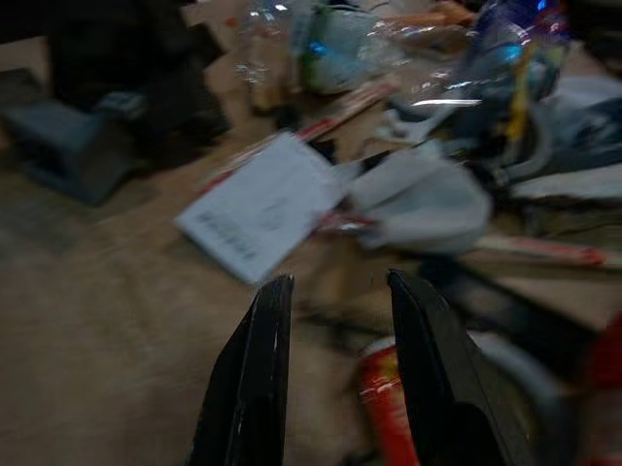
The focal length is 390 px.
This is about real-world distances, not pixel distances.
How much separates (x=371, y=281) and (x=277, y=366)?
12.4 centimetres

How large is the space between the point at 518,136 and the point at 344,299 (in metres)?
0.157

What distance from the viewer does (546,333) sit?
180mm

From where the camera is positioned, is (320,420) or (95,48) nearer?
(320,420)

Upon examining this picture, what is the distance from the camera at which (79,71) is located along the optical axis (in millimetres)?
216

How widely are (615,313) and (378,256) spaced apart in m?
0.117

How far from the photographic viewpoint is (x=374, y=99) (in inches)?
12.01

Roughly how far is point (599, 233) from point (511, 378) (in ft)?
0.406

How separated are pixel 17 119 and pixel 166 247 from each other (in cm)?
10.3

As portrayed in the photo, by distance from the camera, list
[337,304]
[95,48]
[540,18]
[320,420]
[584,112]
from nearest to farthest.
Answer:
[320,420], [337,304], [95,48], [584,112], [540,18]

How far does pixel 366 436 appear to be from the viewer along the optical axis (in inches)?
5.99

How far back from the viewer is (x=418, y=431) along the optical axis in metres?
0.080

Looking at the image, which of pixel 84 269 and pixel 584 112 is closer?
pixel 84 269

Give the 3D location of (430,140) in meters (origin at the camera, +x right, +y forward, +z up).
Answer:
(0.090, 0.292, 0.065)

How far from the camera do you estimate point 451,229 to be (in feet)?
0.602

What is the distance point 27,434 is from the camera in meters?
0.145

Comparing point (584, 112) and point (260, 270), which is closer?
point (260, 270)

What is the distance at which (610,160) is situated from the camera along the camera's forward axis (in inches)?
9.23

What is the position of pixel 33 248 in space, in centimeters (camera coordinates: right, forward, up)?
(-14.4, 20.9, -1.0)

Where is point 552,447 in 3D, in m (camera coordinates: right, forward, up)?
(0.090, 0.146, -0.080)

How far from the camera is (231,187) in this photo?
0.750ft

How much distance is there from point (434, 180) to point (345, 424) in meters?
0.115

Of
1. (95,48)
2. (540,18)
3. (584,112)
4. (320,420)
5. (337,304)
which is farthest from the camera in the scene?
(540,18)
